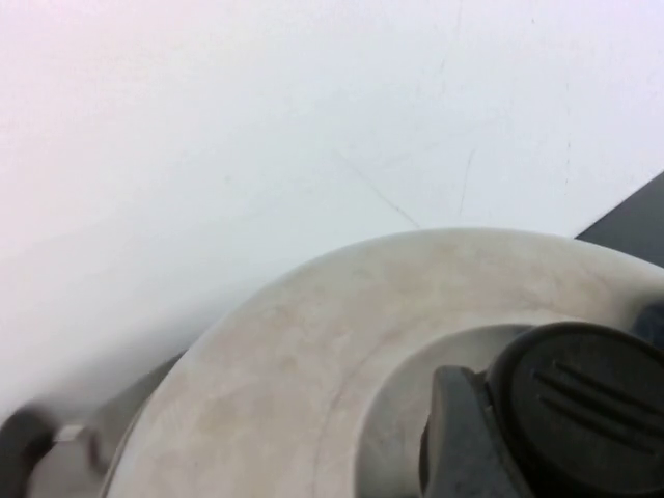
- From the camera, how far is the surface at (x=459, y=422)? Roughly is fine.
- roughly 4 inches
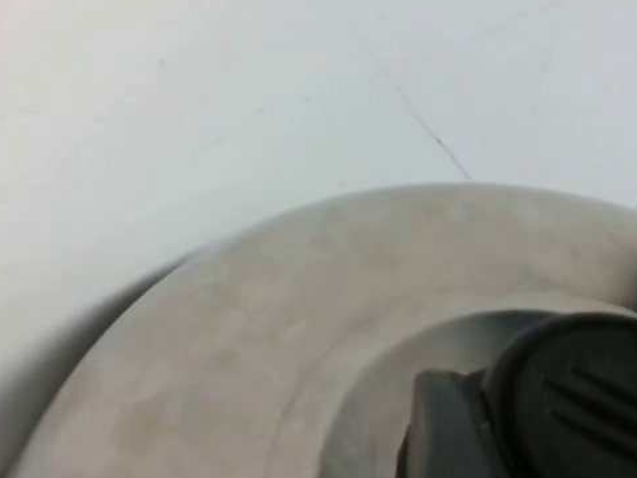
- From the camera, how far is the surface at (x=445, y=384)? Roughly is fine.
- roughly 4 inches
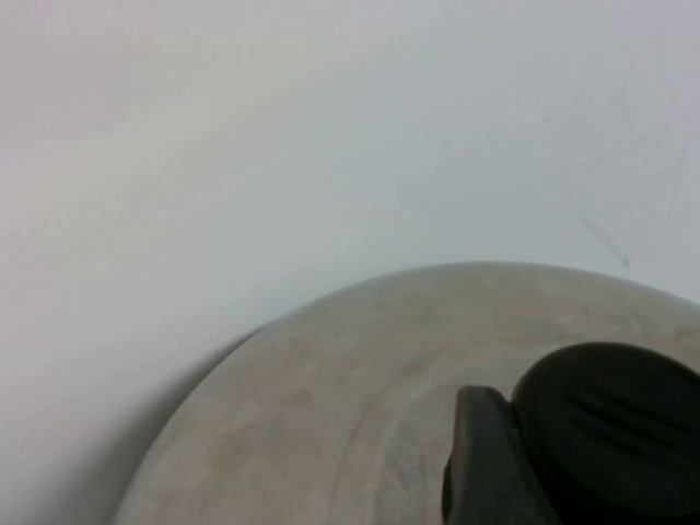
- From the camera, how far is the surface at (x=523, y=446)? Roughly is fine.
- roughly 4 inches
